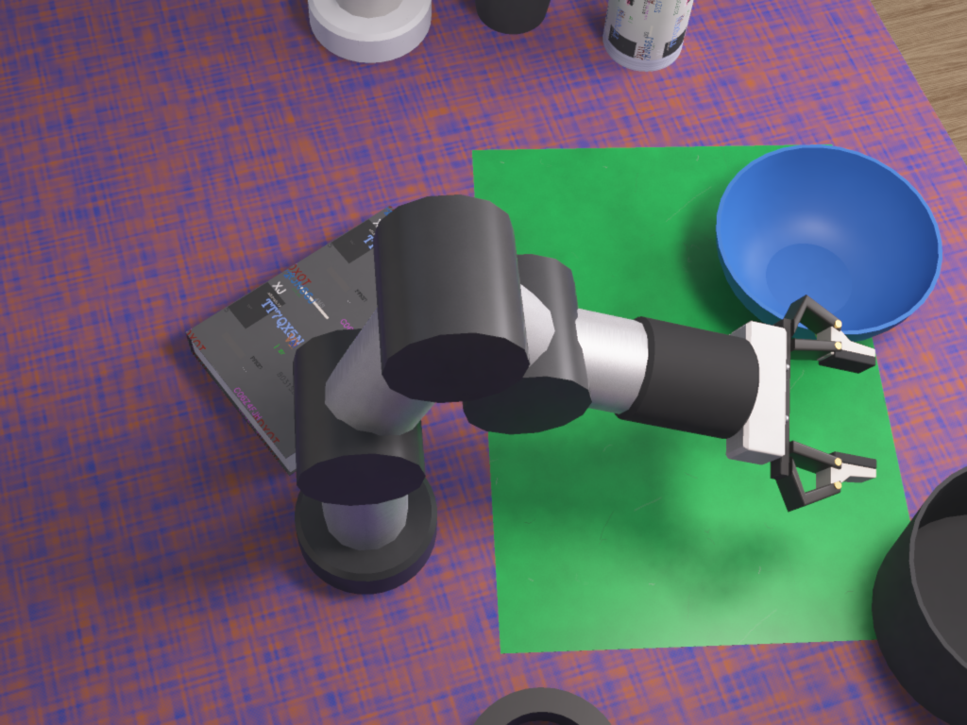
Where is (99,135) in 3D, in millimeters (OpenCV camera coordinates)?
(-317, -187, 1161)

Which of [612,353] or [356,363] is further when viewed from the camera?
[612,353]

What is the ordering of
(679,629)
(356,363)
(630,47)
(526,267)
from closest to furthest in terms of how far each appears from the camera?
(356,363), (526,267), (679,629), (630,47)

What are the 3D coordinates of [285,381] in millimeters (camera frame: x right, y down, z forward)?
(-144, 14, 1024)

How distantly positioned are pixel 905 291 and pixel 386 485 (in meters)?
0.472

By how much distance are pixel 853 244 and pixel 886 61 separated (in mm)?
206

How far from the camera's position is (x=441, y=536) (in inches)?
39.60

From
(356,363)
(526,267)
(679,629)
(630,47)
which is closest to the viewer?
(356,363)

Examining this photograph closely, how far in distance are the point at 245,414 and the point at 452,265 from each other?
1.260 ft

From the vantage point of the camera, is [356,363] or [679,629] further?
[679,629]

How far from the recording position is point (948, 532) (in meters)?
1.018

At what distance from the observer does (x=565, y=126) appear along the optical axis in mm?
1185

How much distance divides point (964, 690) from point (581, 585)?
261 mm

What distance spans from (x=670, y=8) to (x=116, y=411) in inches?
21.46

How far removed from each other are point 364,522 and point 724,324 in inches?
13.72

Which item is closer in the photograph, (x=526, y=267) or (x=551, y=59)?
(x=526, y=267)

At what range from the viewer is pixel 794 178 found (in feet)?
3.680

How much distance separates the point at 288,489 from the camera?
1.018 m

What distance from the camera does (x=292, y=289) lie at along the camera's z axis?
1062 millimetres

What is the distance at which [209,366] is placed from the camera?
105.2cm

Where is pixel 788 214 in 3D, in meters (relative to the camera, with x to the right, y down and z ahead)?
(0.245, -0.119, 1.133)

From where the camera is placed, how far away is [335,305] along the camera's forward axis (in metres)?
1.057

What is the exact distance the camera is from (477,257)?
707mm
